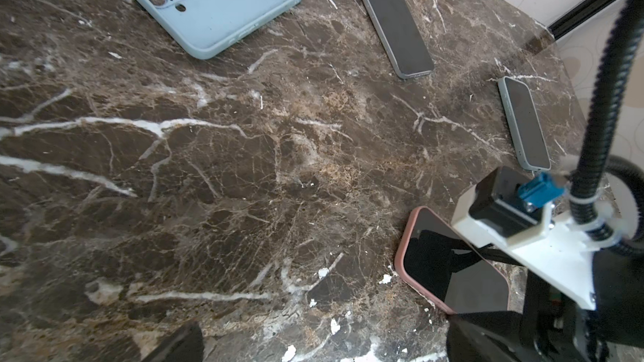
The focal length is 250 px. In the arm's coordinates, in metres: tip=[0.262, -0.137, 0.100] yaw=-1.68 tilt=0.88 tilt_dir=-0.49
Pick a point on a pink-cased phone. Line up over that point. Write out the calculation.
Pink-cased phone: pixel (445, 271)
Spot straight below the gripper: (268, 316)
Gap right in the picture ≈ 0.172 m
Gap up in the picture ≈ 0.033 m
Picture right, in the arm's axes = (cos(yaw), sin(yaw)) = (cos(-1.68), sin(-1.68)) = (-0.109, -0.994)
Picture up, in the arm's axes = (-sin(yaw), cos(yaw)) = (0.994, -0.109)
Move = gap right × picture right + gap up × picture up = 0.172 × (-0.109, -0.994) + 0.033 × (0.994, -0.109) = (0.014, -0.175) m
New position = tip + move = (0.262, -0.137) + (0.014, -0.175) = (0.276, -0.312) m
Distance to move = √(0.014² + (-0.175)²) = 0.176 m
Lined up before moving (within 0.02 m)? 0.176 ≥ 0.02, so no
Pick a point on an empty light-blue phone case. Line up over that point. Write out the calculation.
Empty light-blue phone case: pixel (220, 11)
Spot straight below the gripper: (268, 316)
Gap right in the picture ≈ -0.062 m
Gap up in the picture ≈ 0.235 m
Picture right, in the arm's axes = (cos(yaw), sin(yaw)) = (cos(-1.68), sin(-1.68)) = (-0.109, -0.994)
Picture up, in the arm's axes = (-sin(yaw), cos(yaw)) = (0.994, -0.109)
Move = gap right × picture right + gap up × picture up = -0.062 × (-0.109, -0.994) + 0.235 × (0.994, -0.109) = (0.240, 0.036) m
New position = tip + move = (0.262, -0.137) + (0.240, 0.036) = (0.502, -0.101) m
Distance to move = √(0.240² + 0.036²) = 0.243 m
Lined up before moving (within 0.02 m)? 0.243 ≥ 0.02, so no
